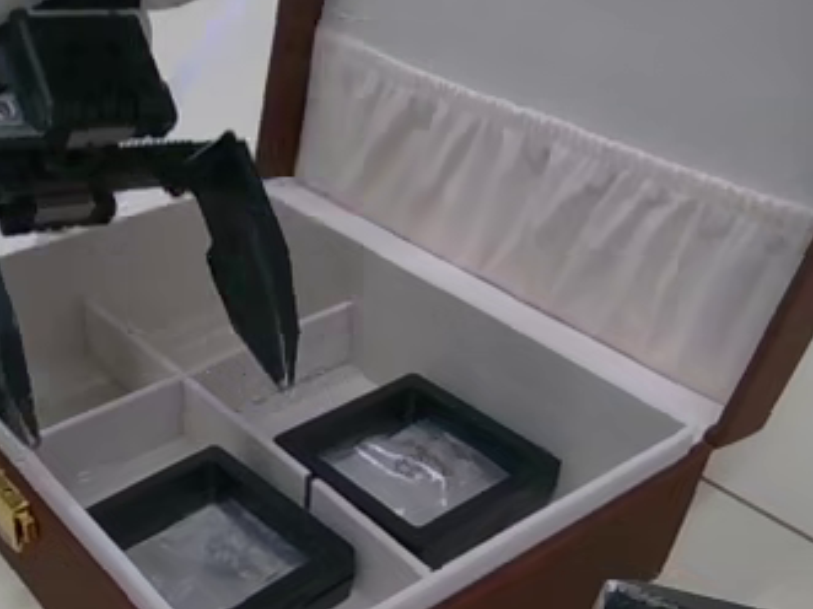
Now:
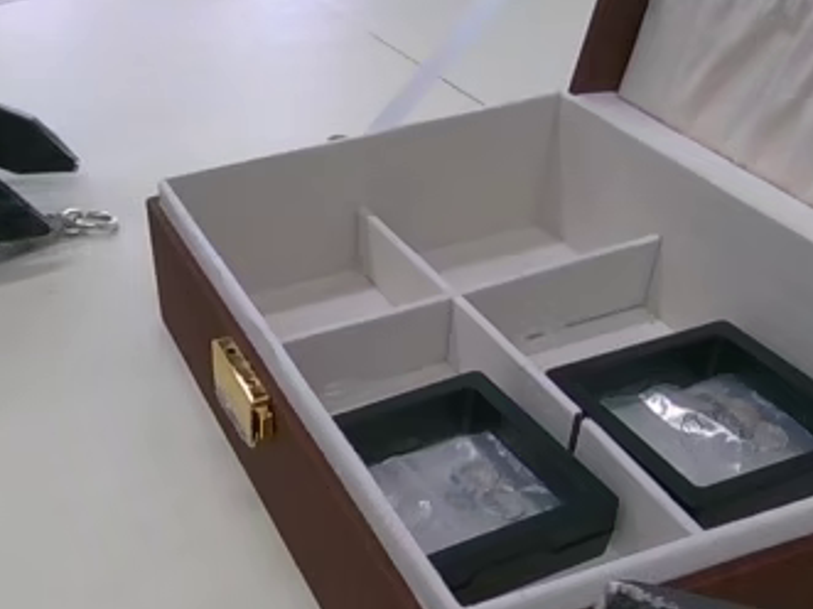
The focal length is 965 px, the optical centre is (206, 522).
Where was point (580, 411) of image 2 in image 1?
[309, 472]
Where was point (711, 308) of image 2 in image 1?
[401, 362]
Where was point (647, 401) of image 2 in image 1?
[362, 452]
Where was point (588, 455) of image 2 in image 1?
[321, 511]
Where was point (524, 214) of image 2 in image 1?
hidden
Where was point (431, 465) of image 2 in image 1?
[186, 539]
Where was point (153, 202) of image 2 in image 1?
out of view
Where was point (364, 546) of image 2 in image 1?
out of view
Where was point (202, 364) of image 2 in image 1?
out of view
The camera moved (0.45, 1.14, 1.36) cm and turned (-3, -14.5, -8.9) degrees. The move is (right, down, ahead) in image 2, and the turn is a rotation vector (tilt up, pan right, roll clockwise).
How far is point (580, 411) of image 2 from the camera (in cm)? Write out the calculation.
Match in image 1: (309, 472)
Lens distortion: small
With the camera's turn undone = (309, 472) rotated by (3, 14.5, 8.9) degrees = (580, 454)
Parallax in y = 454 - 411 = 43 px
Pixels from centre = 454 - 522 = -68 px
Depth = (focal length · move down - pixels from centre · move ahead) / parallax = (965 · 1.14 - (-68) · 1.36) / 43 = (1100.1 - (-92.48)) / 43 = 1192.58 / 43 = 27.7 cm
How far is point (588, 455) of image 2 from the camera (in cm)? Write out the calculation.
Match in image 1: (321, 511)
Lens distortion: small
With the camera's turn undone = (321, 511) rotated by (3, 14.5, 8.9) degrees = (586, 497)
Parallax in y = 497 - 455 = 42 px
Pixels from centre = 497 - 522 = -25 px
Depth = (focal length · move down - pixels from centre · move ahead) / parallax = (965 · 1.14 - (-25) · 1.36) / 42 = (1100.1 - (-34)) / 42 = 1134.1 / 42 = 27.0 cm
